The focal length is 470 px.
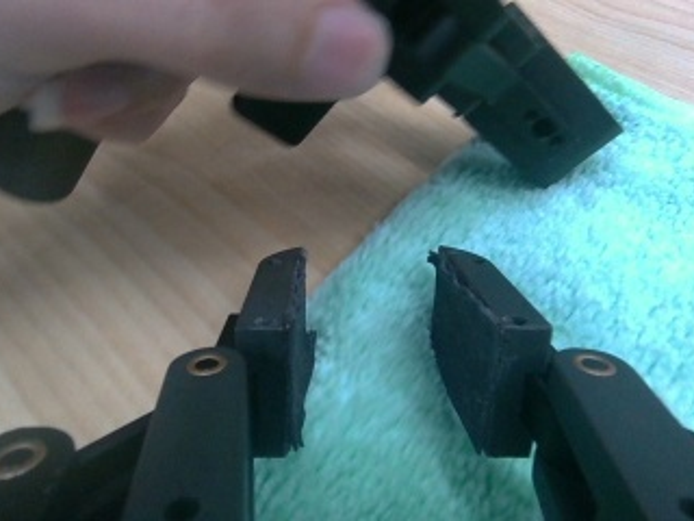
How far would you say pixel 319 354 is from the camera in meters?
0.096

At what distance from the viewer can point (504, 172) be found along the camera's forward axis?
122 millimetres

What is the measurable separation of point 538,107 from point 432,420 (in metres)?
0.066

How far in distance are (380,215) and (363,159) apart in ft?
0.076

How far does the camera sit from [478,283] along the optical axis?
8.1 centimetres

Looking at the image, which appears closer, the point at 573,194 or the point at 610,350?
the point at 610,350

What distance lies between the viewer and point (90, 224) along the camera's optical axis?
0.146m

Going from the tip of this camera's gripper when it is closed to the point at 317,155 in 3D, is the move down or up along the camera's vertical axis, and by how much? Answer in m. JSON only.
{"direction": "up", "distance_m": 0.040}

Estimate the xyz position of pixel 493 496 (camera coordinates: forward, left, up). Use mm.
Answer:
(79, -24, -39)

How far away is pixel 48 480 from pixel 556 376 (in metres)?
0.063

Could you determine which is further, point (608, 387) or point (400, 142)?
point (400, 142)

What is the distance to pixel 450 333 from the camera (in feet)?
0.283

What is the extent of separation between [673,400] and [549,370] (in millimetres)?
35

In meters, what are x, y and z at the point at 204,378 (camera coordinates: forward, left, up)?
(0.062, 0.019, -0.016)

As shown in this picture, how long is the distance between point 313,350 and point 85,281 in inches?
3.19

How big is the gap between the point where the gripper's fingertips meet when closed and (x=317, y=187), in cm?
4.5

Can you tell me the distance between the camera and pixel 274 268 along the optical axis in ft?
0.297

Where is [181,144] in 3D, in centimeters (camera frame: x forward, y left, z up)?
(16.1, 5.8, 4.0)

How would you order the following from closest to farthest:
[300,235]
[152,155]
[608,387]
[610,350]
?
[608,387], [610,350], [300,235], [152,155]

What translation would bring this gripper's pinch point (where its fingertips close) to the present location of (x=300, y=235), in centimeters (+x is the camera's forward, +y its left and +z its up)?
(2.3, 1.8, 1.4)

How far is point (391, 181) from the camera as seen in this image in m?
0.143

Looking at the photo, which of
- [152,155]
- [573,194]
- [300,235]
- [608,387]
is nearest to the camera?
[608,387]

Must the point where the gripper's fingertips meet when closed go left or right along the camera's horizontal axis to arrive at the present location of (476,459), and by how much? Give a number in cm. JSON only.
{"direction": "right", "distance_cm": 1.7}

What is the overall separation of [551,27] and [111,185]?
16.7 centimetres

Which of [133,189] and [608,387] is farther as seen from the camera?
[133,189]

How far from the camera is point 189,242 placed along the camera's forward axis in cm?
13.8

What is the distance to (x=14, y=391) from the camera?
11.8cm
